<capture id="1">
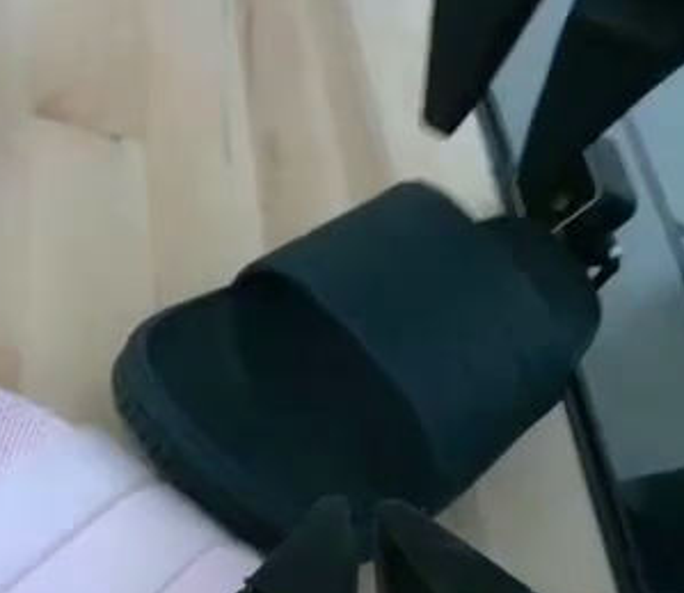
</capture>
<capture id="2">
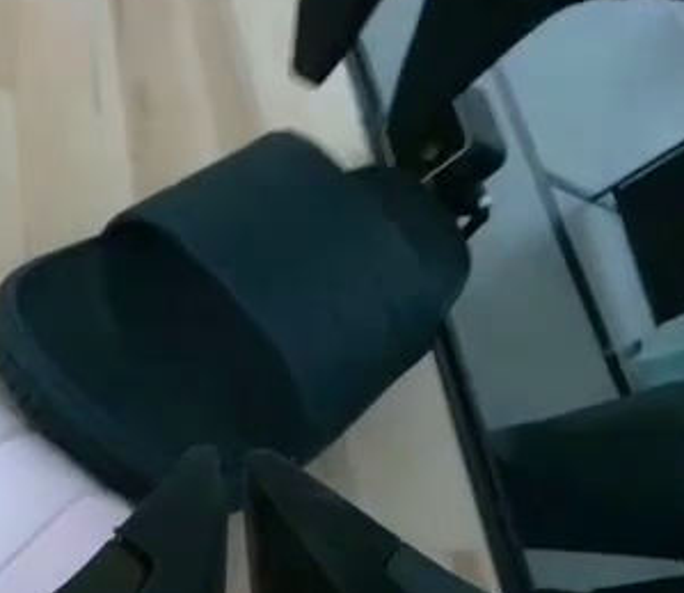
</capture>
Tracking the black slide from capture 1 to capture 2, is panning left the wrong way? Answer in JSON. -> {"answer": "no"}
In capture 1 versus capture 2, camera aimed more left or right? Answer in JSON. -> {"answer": "left"}
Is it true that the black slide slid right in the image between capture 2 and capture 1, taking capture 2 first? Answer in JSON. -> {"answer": "yes"}
